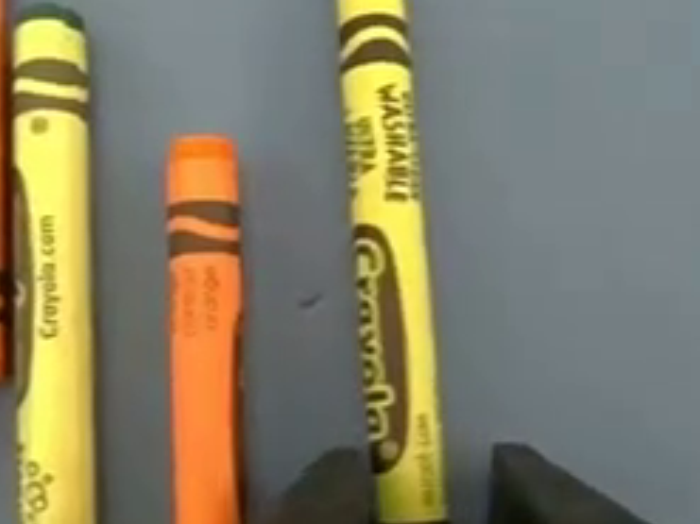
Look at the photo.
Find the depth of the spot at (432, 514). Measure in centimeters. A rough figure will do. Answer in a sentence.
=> The depth is 10 cm.
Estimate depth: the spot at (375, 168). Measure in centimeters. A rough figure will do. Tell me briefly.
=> 11 cm, roughly.
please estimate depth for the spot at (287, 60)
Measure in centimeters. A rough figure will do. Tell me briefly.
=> About 12 cm.
